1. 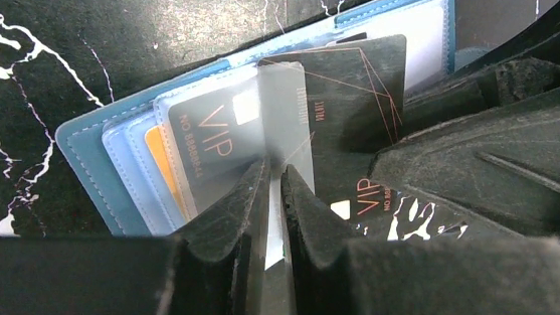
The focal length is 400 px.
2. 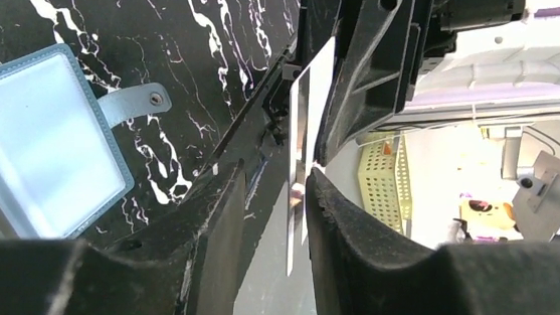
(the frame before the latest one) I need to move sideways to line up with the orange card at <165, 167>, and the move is 35 mm to the left.
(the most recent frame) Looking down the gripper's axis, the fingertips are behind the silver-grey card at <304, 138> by 8 mm.
